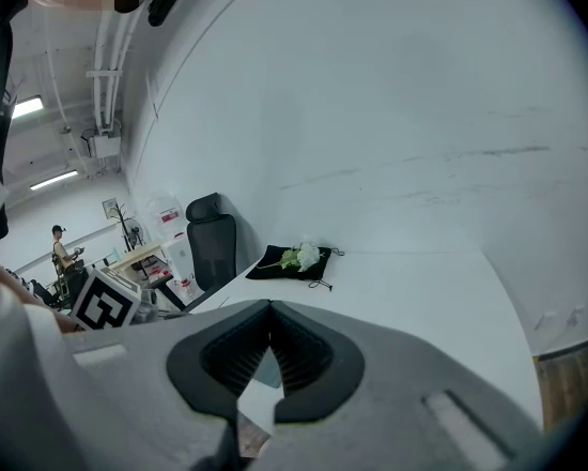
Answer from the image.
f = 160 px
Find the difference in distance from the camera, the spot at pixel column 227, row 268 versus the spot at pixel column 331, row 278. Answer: 0.411 meters.
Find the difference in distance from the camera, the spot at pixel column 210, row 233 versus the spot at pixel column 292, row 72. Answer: 0.544 meters.
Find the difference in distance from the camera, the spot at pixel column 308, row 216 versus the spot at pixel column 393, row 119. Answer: 0.299 meters.
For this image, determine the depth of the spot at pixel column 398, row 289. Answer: 0.416 meters.
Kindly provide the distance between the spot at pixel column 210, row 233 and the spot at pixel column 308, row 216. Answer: 0.686 meters.
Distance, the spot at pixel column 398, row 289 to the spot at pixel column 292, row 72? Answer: 0.808 meters.
